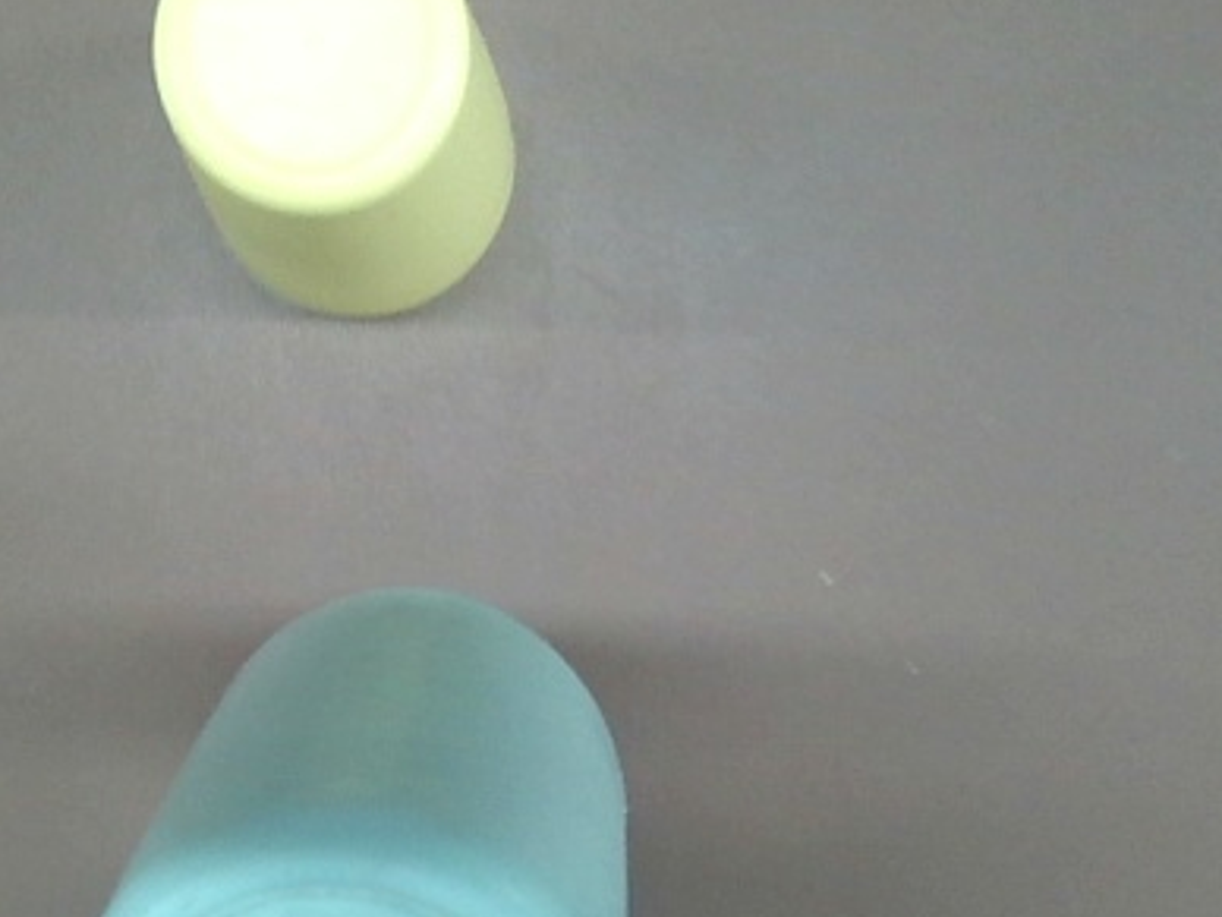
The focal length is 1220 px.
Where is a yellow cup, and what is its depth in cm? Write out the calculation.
Position in the image: (335, 102)
Endpoints: (190, 162), (479, 35)
Apparent size = √((479 − 190)² + (162 − 35)²) = 316 px
True size ≈ 5.6 cm
Distance = focal length × true size ÷ apparent size = 1220 × 5.6 ÷ 316 = 21.6 cm
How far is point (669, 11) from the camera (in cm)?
28.7
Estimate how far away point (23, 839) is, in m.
0.32
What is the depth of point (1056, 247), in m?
0.29
